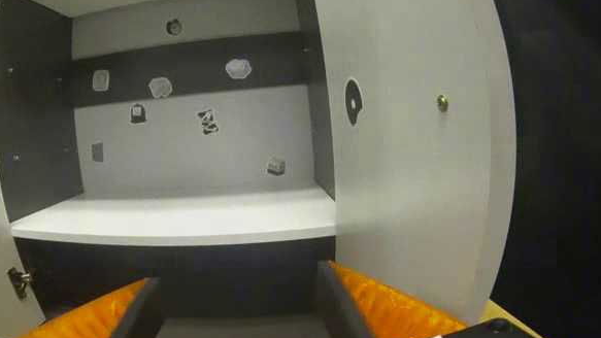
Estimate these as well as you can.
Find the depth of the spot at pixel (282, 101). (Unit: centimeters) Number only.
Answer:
65.2
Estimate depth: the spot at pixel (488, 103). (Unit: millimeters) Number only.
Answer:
117
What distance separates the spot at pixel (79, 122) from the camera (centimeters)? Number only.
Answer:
59.1
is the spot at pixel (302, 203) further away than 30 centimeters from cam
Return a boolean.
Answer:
true
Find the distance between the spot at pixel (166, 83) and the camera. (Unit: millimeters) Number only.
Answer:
606
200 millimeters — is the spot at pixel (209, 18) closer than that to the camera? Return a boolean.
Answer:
false
